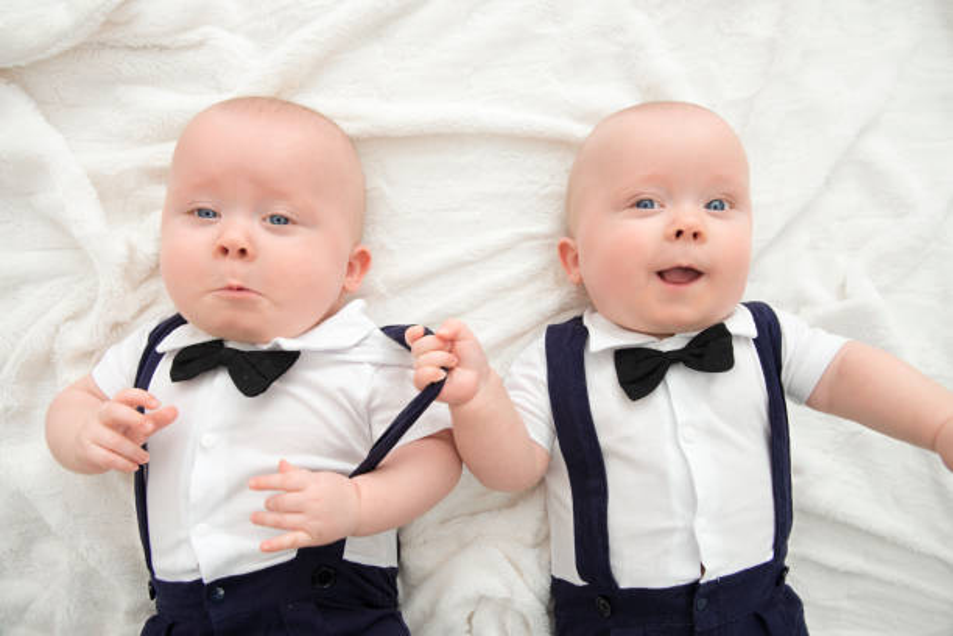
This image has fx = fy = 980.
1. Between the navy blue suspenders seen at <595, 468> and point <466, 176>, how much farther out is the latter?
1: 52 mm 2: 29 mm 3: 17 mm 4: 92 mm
4: 92 mm
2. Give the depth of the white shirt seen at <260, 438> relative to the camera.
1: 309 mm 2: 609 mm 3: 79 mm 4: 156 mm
2: 609 mm
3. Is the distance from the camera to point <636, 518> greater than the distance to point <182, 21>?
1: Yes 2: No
2: No
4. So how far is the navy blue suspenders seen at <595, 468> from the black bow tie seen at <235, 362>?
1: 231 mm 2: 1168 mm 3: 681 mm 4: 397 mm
1: 231 mm
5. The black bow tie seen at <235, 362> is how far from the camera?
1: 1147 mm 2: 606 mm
2: 606 mm
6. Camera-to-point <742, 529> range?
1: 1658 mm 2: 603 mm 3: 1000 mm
2: 603 mm
